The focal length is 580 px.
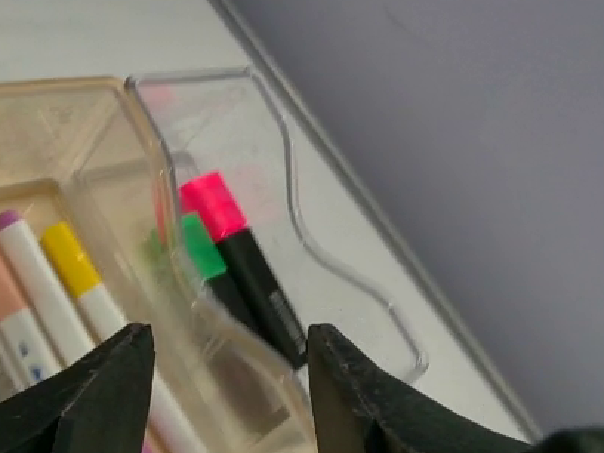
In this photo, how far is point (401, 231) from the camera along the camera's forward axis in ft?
1.497

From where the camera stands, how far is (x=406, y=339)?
1.223ft

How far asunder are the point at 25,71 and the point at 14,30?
2.5 centimetres

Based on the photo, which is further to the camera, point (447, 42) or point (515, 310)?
point (515, 310)

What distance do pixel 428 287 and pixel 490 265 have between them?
50 mm

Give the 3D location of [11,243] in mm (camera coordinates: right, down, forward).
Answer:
(-111, 6, 212)

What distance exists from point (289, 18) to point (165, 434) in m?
0.327

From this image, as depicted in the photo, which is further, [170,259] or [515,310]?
[515,310]

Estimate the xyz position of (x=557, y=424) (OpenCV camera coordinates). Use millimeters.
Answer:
(201, 156, 462)

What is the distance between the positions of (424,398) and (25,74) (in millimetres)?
253

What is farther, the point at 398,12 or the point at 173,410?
the point at 398,12

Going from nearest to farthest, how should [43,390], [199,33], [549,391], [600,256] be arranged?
[43,390] < [199,33] < [600,256] < [549,391]

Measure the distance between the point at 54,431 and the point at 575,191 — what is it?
0.384m

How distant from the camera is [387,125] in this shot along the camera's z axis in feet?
1.434

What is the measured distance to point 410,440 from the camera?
72 millimetres

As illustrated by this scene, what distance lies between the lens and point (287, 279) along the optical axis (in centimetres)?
32.4

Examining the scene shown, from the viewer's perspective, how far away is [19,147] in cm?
21.2

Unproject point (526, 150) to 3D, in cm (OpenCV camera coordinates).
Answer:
(14.6, -4.9, 39.8)

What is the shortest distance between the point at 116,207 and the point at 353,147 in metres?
0.233

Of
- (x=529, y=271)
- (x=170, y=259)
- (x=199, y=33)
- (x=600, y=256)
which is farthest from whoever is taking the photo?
(x=529, y=271)

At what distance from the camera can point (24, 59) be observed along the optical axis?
10.75 inches

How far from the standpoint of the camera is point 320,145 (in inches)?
16.65

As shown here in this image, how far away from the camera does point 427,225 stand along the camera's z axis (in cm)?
45.3
